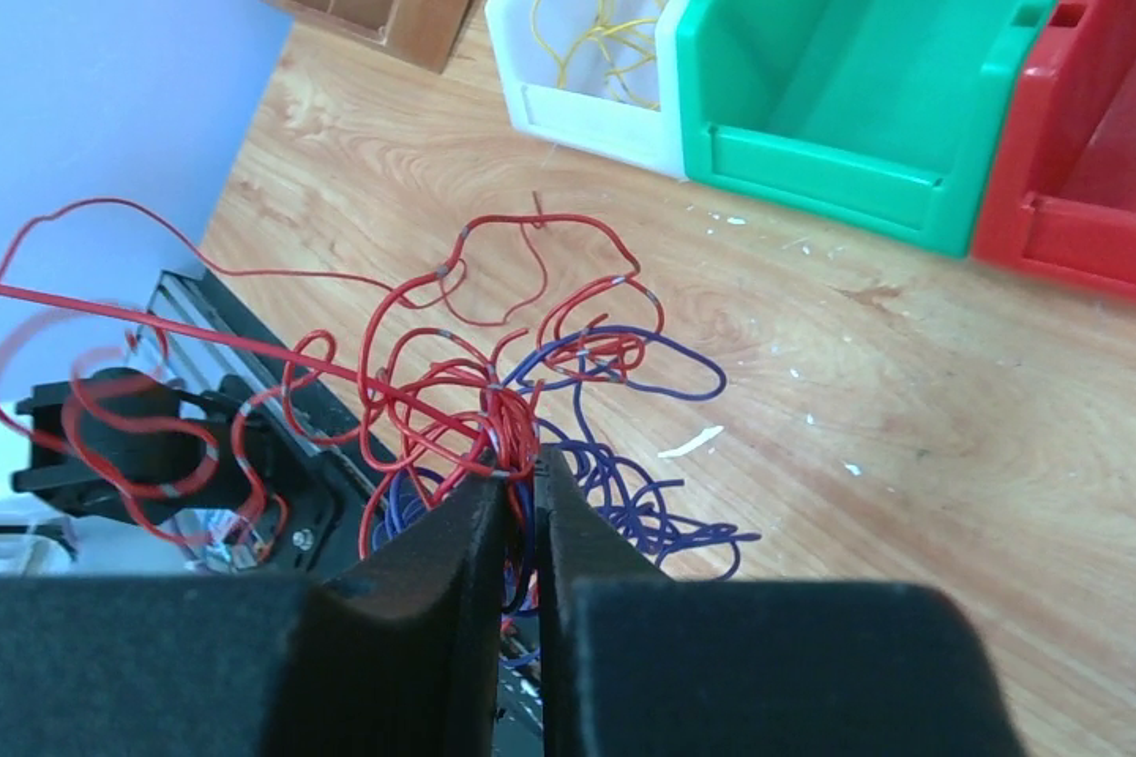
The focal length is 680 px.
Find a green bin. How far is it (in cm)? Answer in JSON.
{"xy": [846, 93], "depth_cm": 29.6}
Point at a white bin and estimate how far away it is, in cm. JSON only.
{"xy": [576, 117], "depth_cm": 33.9}
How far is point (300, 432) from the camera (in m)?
0.501
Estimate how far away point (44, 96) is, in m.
0.572
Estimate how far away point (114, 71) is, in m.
0.592
